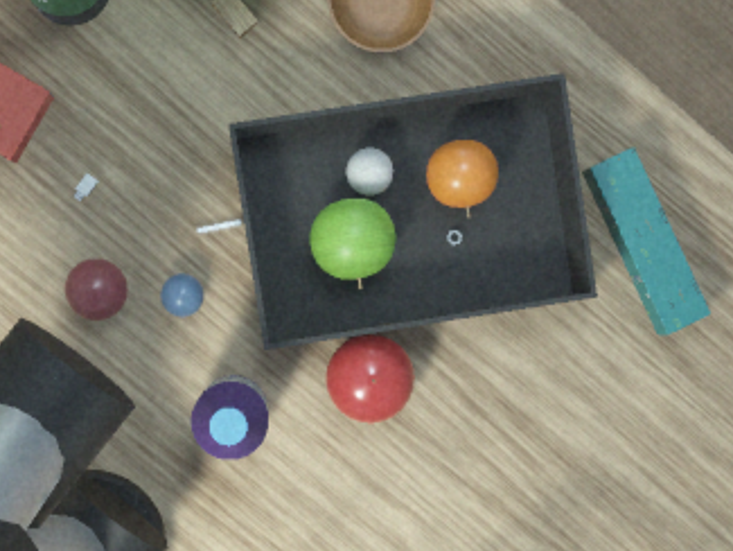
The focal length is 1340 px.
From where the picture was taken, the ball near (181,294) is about 4.0 ft away.
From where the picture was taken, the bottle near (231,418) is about 3.5 ft away.
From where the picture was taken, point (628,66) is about 4.2 ft away.
